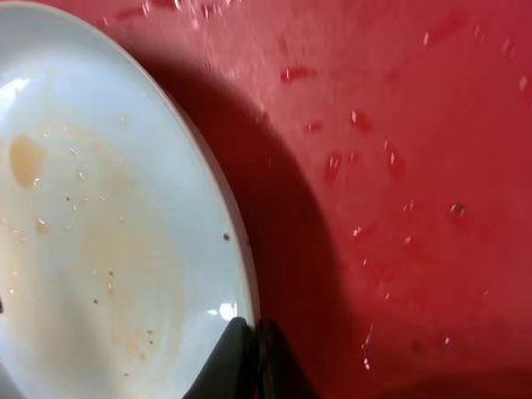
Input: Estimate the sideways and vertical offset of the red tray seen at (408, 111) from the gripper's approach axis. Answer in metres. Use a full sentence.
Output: The in-plane displacement from the gripper axis to the red tray seen at (408, 111) amounts to 0.039 m to the right and 0.051 m up.
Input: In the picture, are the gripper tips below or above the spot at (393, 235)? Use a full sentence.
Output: In the picture, the gripper tips are below the spot at (393, 235).
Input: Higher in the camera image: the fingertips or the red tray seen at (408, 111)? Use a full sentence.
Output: In the camera image, the red tray seen at (408, 111) appears higher than the fingertips.
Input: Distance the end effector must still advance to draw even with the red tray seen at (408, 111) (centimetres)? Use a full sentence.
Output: Along the tool axis, the red tray seen at (408, 111) sits beyond the tool tip by 2.3 cm.
